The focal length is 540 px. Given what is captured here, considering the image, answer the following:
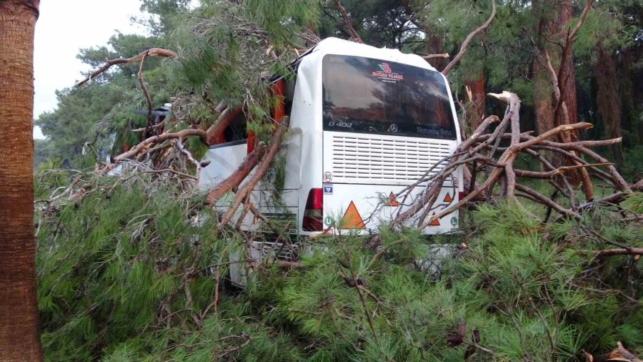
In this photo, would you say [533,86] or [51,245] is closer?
[51,245]

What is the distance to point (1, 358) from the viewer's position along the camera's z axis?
3.12m

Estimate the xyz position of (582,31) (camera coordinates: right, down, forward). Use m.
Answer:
(3.85, -2.21, 8.01)

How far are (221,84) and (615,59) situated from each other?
16.9m

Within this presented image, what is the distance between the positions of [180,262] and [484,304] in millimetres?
2189

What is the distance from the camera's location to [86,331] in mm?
3828

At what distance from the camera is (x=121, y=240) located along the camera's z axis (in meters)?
3.90

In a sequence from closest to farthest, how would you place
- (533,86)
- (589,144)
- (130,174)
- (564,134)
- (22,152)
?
(22,152) < (130,174) < (589,144) < (564,134) < (533,86)

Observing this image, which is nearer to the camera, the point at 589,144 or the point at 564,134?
the point at 589,144

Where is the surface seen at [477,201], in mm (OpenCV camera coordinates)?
(1524, 199, 5305)

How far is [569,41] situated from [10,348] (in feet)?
23.2

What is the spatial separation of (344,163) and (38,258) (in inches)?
108

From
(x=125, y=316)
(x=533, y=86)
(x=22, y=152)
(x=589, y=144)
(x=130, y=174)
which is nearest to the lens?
(x=22, y=152)

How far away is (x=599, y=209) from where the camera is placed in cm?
418

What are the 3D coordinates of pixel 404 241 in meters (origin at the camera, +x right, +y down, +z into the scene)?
(0.63, 0.46, 4.14)

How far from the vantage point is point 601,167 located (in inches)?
262

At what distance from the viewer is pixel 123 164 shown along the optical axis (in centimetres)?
490

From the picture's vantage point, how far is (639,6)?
14.3 m

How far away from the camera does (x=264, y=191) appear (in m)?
5.71

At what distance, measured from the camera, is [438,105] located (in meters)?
6.12

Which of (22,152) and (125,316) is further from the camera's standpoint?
(125,316)

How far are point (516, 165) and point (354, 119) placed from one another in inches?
164

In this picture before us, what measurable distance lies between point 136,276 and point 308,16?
3294 millimetres
